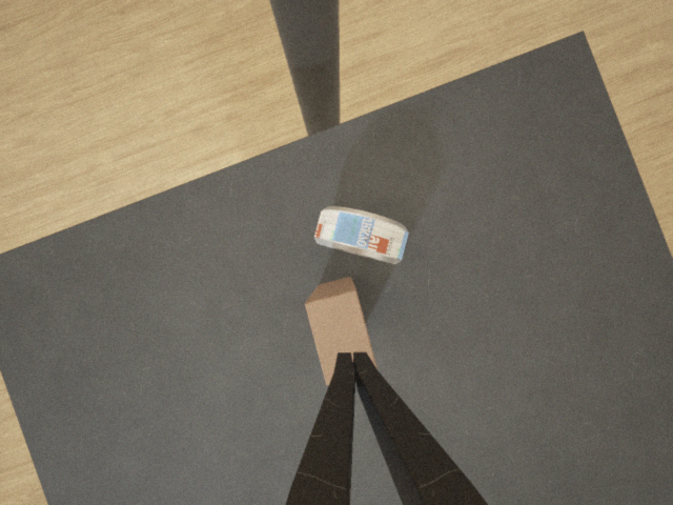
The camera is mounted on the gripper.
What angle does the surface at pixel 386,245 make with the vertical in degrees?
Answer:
60 degrees
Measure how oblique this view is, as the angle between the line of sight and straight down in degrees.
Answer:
1 degree
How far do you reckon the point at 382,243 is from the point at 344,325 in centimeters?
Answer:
7.7 centimetres
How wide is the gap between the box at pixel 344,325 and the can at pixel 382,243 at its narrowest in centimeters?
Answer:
2.5 centimetres
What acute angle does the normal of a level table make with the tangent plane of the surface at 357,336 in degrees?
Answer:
90 degrees
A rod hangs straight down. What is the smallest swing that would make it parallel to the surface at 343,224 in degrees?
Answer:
64 degrees
